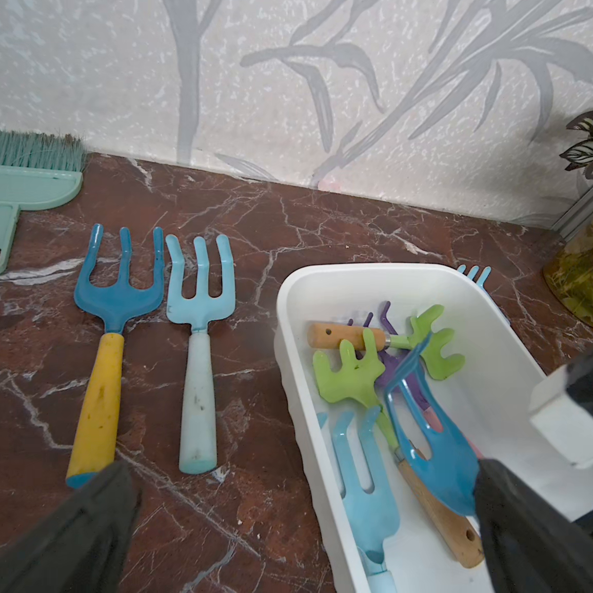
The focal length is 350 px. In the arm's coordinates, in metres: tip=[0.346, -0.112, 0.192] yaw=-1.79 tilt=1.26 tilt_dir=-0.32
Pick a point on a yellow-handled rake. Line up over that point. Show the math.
Yellow-handled rake: at (117, 303)
Spot straight below the gripper: (211, 570)
Gap right in the image: about -0.113 m
Gap up in the image: about 0.167 m
Image right, in the arm's axes = (cos(yaw), sin(yaw)) = (cos(-1.79), sin(-1.79)) = (-0.217, -0.976)
Image up, in the arm's axes = (-sin(yaw), cos(yaw)) = (0.976, -0.217)
Move = gap right * image right + gap up * image up = -0.113 * (-0.217, -0.976) + 0.167 * (0.976, -0.217) = (0.188, 0.074) m
Goal = tip + move = (0.346, -0.112) + (0.188, 0.074) = (0.534, -0.038) m
Distance to move = sqrt(0.188^2 + 0.074^2) = 0.202 m
Lined up to begin with (within 0.02 m)? 0.202 >= 0.02, so no
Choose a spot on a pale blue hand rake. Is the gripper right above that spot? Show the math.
Pale blue hand rake: at (199, 309)
Spot straight below the gripper: (211, 570)
Gap right in the image: about -0.046 m
Gap up in the image: about 0.178 m
Image right, in the arm's axes = (cos(yaw), sin(yaw)) = (cos(-1.79), sin(-1.79)) = (-0.217, -0.976)
Image up, in the arm's axes = (-sin(yaw), cos(yaw)) = (0.976, -0.217)
Move = gap right * image right + gap up * image up = -0.046 * (-0.217, -0.976) + 0.178 * (0.976, -0.217) = (0.184, 0.006) m
Goal = tip + move = (0.346, -0.112) + (0.184, 0.006) = (0.530, -0.106) m
Distance to move = sqrt(0.184^2 + 0.006^2) = 0.184 m
Lined up (within 0.02 m)? 0.184 >= 0.02, so no
